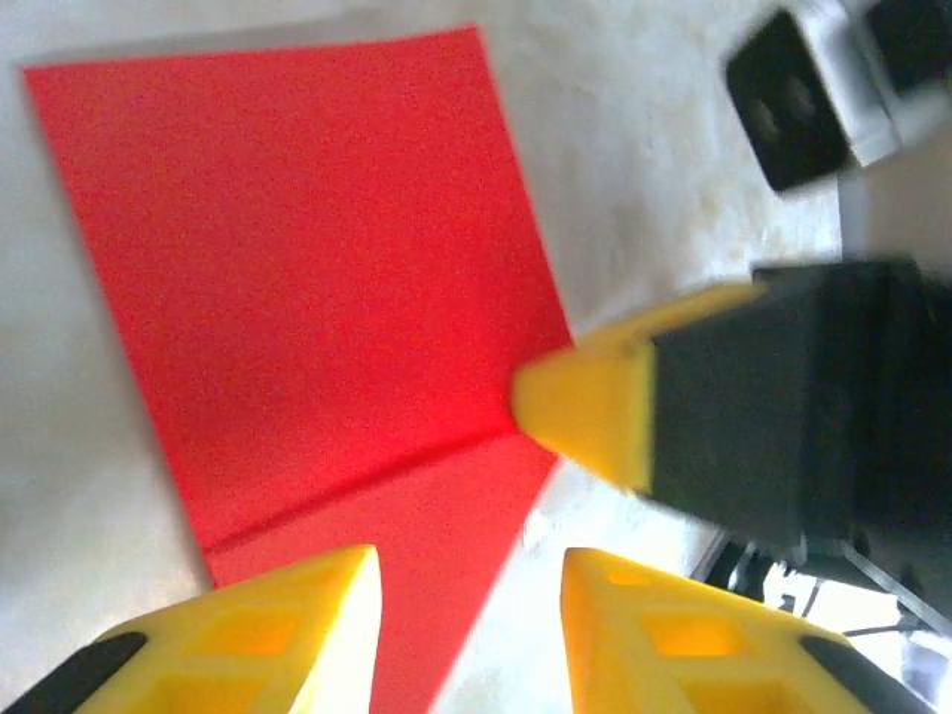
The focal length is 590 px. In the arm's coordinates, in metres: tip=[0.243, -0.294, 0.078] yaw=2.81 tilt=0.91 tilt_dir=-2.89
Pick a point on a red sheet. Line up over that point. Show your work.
Red sheet: at (308, 229)
Going straight down, the gripper lands at: (276, 508)
Error right in the picture ≈ 0.007 m
Error up in the picture ≈ 0.066 m
Picture right, in the arm's axes = (cos(yaw), sin(yaw)) = (cos(2.81), sin(2.81)) = (-0.946, 0.326)
Picture up, in the arm's axes = (-sin(yaw), cos(yaw)) = (-0.326, -0.946)
Move = error right · picture right + error up · picture up = 0.007 · (-0.946, 0.326) + 0.066 · (-0.326, -0.946) = (-0.028, -0.060) m
Target = tip + move = (0.243, -0.294) + (-0.028, -0.060) = (0.215, -0.354) m
Distance to move = √((-0.028)² + (-0.060)²) = 0.066 m
Lined up already (within 0.02 m)? 0.066 ≥ 0.02, so no
